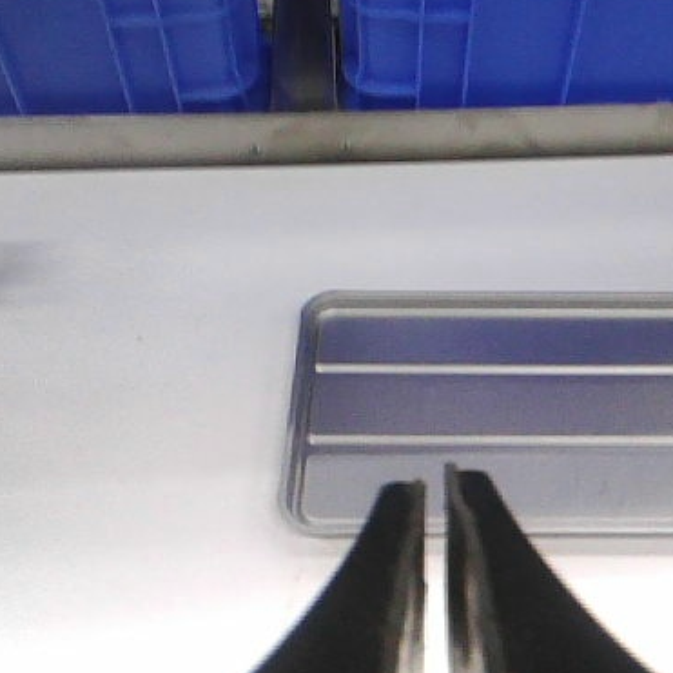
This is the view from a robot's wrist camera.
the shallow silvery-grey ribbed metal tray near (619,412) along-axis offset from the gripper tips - 28.1 cm.
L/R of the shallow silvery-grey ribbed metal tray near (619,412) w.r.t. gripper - Right.
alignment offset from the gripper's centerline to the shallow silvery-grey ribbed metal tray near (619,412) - Right: 9.0 cm / down: 12.7 cm.
